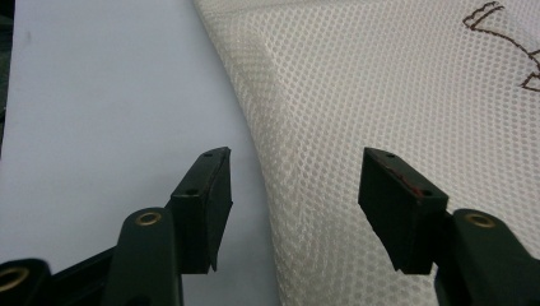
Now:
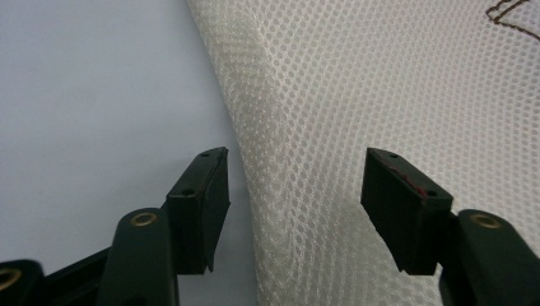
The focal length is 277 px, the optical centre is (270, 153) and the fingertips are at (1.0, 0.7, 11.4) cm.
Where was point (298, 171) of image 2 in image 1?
[308, 171]
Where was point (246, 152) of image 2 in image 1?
[262, 156]
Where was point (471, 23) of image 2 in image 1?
[451, 31]
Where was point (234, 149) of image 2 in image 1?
[252, 155]
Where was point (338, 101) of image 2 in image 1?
[336, 101]
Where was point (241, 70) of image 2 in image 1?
[253, 77]
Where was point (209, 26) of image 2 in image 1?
[225, 44]
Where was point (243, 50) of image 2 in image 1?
[254, 61]
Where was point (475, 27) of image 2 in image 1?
[454, 34]
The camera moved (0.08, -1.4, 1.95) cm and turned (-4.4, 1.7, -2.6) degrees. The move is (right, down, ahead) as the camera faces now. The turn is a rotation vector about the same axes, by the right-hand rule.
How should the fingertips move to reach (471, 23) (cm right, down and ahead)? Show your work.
Match in image 1: (451, 31)
Lens distortion: small
Without the rotation = (451, 31) rotated by (4.4, -1.7, 2.6) degrees = (452, 16)
Parallax in x = 452 - 471 = -19 px
Pixels from centre = 452 - 270 = 182 px
Depth = (focal length · move right - pixels from centre · move ahead) / parallax = (277 · 0.08 - 182 · 1.95) / (-19) = (22.16 - 354.9) / (-19) = -332.74 / (-19) = 17.5 cm
Right of the camera ≈ 12.9 cm
Down from the camera ≈ -8.3 cm
Offset = (right, down, depth) - fingertips = (12.9, -8.3, 17.5) - (1.0, 0.7, 11.4) = (11.9, -9.0, 6.1) cm
Between the fingers? no
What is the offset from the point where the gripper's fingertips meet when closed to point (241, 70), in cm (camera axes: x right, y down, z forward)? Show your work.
Match in image 1: (253, 77)
Lens distortion: small, but the shift is too small to rely on once the turn is undone
Depth ≈ 13.0 cm
Right of the camera = (x - centre x) · depth / focal length = (241 - 270) · 13.0 / 277 = -1.4 cm
Down from the camera = (y - centre y) · depth / focal length = (70 - 153) · 13.0 / 277 = -3.9 cm
Offset = (right, down, depth) - fingertips = (-1.4, -3.9, 13.0) - (1.0, 0.7, 11.4) = (-2.4, -4.6, 1.6) cm
Between the fingers? no
